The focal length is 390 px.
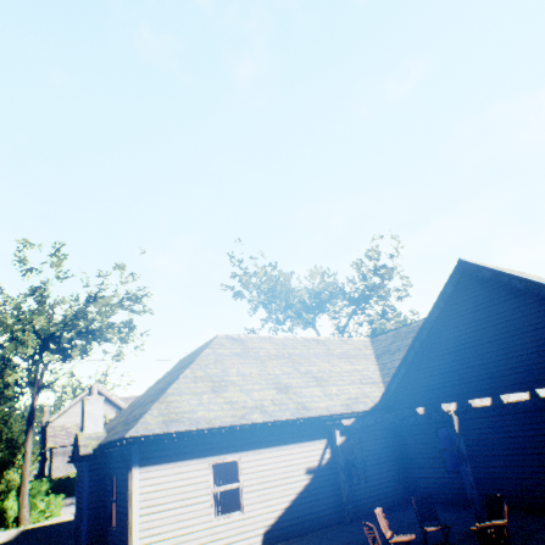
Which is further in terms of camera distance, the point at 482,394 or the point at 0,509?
the point at 0,509

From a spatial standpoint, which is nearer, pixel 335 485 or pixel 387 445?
pixel 335 485

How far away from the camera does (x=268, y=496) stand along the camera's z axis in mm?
11479

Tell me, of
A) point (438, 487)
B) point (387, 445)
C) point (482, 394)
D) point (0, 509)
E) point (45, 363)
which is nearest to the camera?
point (482, 394)

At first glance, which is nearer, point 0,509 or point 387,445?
point 387,445

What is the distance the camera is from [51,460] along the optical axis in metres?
42.4

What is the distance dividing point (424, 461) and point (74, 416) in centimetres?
4912

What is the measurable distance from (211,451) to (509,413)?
9.15 metres

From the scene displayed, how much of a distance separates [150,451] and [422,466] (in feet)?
32.1

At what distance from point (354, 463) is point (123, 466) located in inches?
315

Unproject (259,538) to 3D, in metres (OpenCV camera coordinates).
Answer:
(-0.37, 7.78, 10.84)

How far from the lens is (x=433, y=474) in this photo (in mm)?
13399

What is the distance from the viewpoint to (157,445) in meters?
10.5

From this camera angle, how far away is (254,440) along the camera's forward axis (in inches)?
471

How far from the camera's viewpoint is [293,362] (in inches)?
680

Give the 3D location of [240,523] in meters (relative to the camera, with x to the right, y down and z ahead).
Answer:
(-0.89, 7.27, 10.76)

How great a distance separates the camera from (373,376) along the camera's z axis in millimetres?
17933

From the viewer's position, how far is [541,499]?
10.5 meters

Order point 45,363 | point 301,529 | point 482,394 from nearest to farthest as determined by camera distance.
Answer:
point 301,529, point 482,394, point 45,363

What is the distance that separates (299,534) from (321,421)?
3.45 m

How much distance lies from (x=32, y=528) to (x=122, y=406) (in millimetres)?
34105

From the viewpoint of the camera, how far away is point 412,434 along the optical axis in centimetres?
1436

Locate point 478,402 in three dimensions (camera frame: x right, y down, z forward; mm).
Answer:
(5156, 3312, 9372)
